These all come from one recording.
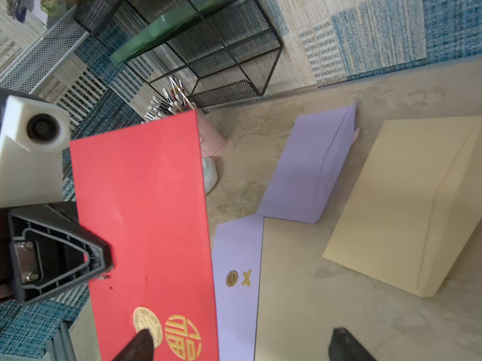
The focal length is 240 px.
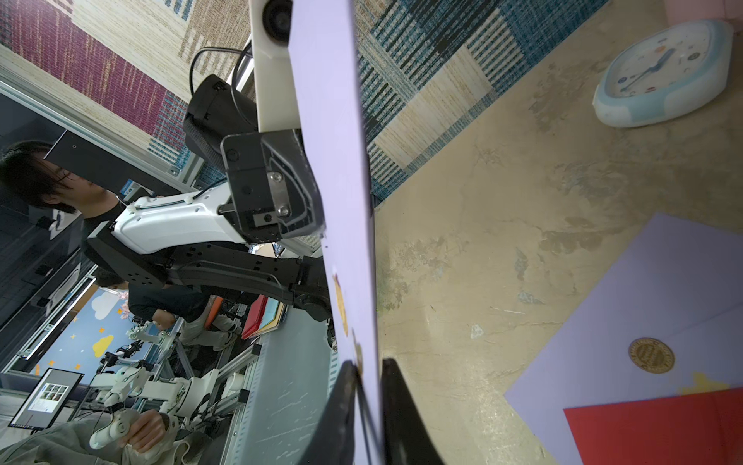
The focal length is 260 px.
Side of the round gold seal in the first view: left.
